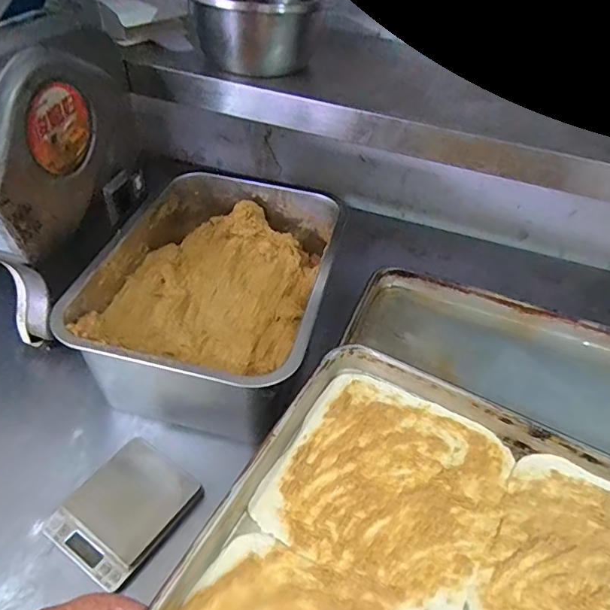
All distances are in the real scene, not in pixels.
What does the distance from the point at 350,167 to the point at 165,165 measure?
0.41m

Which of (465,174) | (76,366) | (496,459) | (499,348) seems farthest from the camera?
(465,174)

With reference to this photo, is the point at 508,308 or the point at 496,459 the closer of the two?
the point at 496,459

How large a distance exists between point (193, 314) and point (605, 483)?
48.1 cm

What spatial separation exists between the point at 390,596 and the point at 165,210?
539 millimetres

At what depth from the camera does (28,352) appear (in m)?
0.68

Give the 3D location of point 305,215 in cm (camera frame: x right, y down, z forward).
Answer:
(0.1, -13.3, 75.2)

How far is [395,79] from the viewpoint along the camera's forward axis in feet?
2.16

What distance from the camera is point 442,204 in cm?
94.2

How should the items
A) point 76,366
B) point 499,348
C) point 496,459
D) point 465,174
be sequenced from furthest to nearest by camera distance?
point 465,174 > point 76,366 > point 499,348 > point 496,459

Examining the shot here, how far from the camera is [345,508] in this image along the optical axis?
0.43m

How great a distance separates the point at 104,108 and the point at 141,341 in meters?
0.28

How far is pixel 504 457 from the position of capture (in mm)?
477

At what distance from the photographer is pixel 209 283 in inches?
26.70

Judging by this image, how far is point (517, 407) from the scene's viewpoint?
550 mm

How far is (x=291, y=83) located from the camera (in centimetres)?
66.3

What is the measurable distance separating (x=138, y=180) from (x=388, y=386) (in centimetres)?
46.3

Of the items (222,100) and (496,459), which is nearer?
(496,459)

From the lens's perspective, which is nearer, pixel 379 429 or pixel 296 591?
pixel 296 591

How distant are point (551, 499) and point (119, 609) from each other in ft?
1.19

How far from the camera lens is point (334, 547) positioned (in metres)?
0.41

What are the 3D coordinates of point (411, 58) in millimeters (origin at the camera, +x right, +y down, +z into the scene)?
(151, -349, 710)

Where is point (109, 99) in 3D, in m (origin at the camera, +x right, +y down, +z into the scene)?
(-0.234, -0.247, 0.608)
